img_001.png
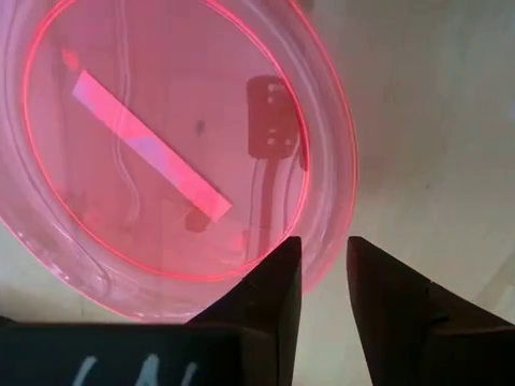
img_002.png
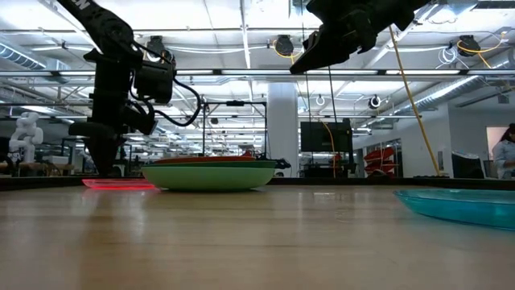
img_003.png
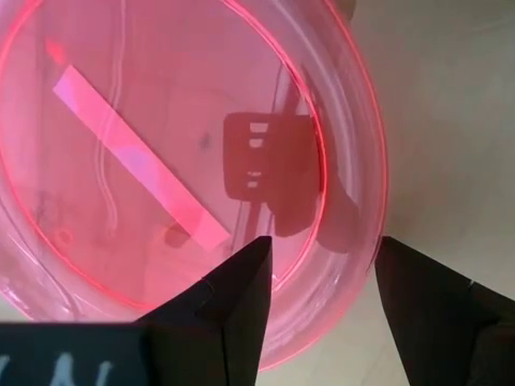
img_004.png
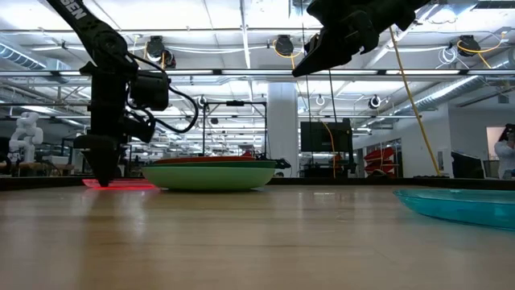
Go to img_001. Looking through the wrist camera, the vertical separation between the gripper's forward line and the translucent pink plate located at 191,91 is 48 mm up.
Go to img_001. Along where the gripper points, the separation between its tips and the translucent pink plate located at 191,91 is 34 mm.
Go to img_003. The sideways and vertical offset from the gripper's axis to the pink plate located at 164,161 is 53 mm left and 28 mm up.
